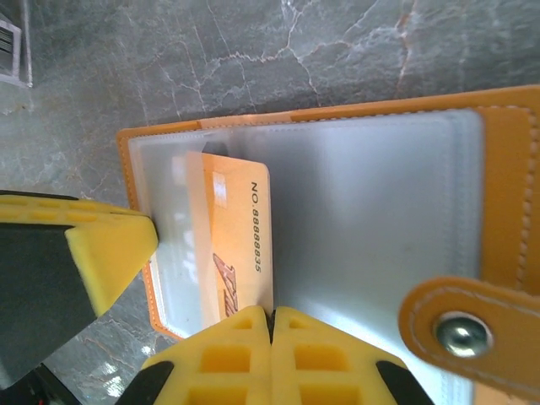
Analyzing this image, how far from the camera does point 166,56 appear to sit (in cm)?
12.5

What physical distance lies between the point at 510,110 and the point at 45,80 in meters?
0.219

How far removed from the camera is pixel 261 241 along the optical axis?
0.089 m

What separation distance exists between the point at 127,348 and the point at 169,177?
6.29 inches

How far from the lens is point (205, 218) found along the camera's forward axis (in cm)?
11.5

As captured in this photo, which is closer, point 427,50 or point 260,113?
point 427,50

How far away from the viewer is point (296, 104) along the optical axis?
0.326 feet

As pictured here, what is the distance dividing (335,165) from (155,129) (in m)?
0.084

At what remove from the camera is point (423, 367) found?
0.089 meters

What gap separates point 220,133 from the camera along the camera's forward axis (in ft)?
0.363

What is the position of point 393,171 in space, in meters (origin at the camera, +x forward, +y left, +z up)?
(0.078, -0.028, 0.007)

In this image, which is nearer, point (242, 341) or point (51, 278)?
point (242, 341)

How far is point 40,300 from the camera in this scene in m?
0.106

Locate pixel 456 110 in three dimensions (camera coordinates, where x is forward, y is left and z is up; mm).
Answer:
(69, -38, 19)

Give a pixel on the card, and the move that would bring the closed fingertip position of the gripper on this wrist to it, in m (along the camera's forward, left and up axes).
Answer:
(232, 254), offset (0.011, 0.013, 0.018)

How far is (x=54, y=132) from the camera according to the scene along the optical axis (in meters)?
0.196

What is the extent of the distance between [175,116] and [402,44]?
0.088 m

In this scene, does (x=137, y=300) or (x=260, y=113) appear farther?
(x=137, y=300)
